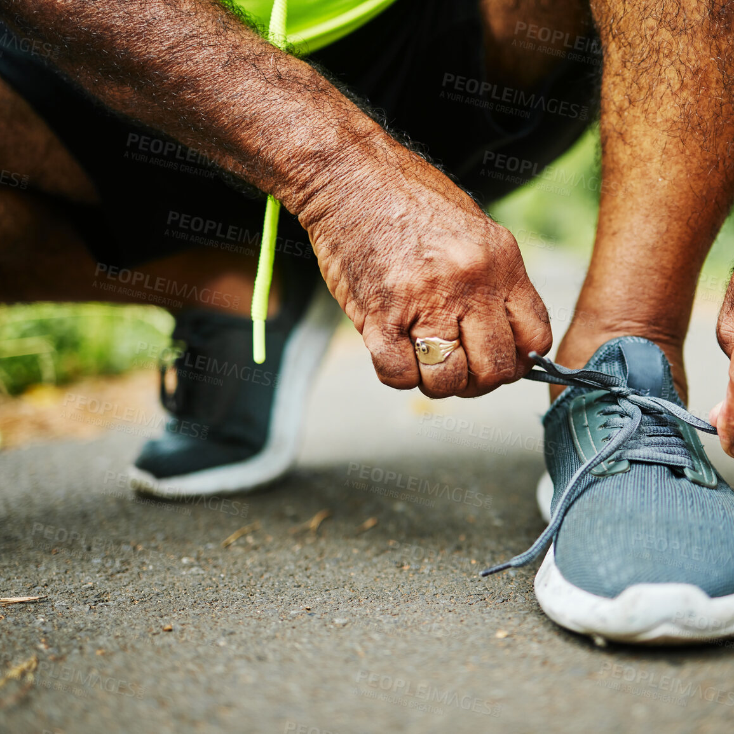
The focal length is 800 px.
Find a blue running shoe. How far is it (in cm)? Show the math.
Position in the image: (643, 513)
Edge pixels: (579, 370), (700, 640)
Size in the image = √((700 - 579)² + (640 - 370)²) = 296 px
True size ≈ 14.1 cm
Depth = focal length × true size / size in the image = 800 × 14.1 / 296 = 38.1 cm
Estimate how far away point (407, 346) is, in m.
0.404
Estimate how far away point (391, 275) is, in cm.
39.7
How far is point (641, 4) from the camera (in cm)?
45.6
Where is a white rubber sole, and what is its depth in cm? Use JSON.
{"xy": [659, 603], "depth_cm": 33.6}
